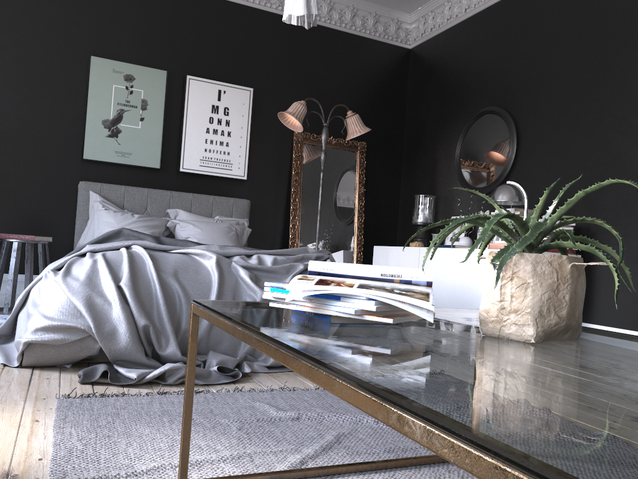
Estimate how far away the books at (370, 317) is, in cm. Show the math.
Edge pixels: (269, 306), (421, 318)
Actual size ≈ 36.7 cm
Size in the image = sqrt((421 - 269)^2 + (318 - 306)^2) = 152 px
Focal length ≈ 550 px
Distance = focal length * actual size / size in the image = 550 * 36.7 / 152 = 132.8 cm
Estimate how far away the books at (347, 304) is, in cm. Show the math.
Edge pixels: (271, 300), (407, 311)
Actual size ≈ 33.9 cm
Size in the image = sqrt((407 - 271)^2 + (311 - 300)^2) = 136 px
Distance = focal length * actual size / size in the image = 550 * 33.9 / 136 = 137.1 cm
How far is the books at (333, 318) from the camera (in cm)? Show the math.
Edge pixels: (293, 311), (384, 323)
Actual size ≈ 23.0 cm
Size in the image = sqrt((384 - 293)^2 + (323 - 311)^2) = 92 px
Distance = focal length * actual size / size in the image = 550 * 23.0 / 92 = 137.5 cm
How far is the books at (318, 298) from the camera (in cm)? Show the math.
Edge pixels: (264, 291), (388, 306)
Actual size ≈ 31.2 cm
Size in the image = sqrt((388 - 264)^2 + (306 - 291)^2) = 125 px
Distance = focal length * actual size / size in the image = 550 * 31.2 / 125 = 137.3 cm
